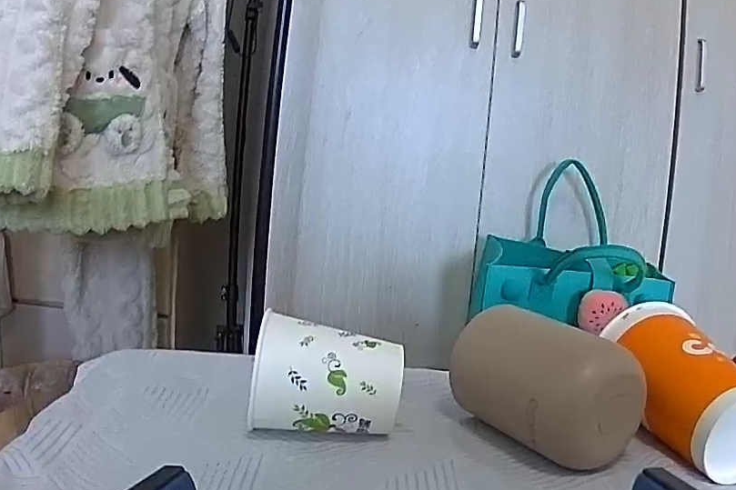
**Question:** From the camera's view, which of right or left makes the statement 'the white leaf-print paper cup at (319,379) lies to the ___ of the orange cup at (709,412)' true?
**Answer:** left

**Question:** If objects are stored in an array ordered by image column, with index 0 at the left, which gets the last index: the orange cup at (709,412) or the white leaf-print paper cup at (319,379)?
**Answer:** the orange cup

**Question:** If the teal bag at (532,276) is the target, which direction of camera turn would worsen the aim, right or left?
**Answer:** left

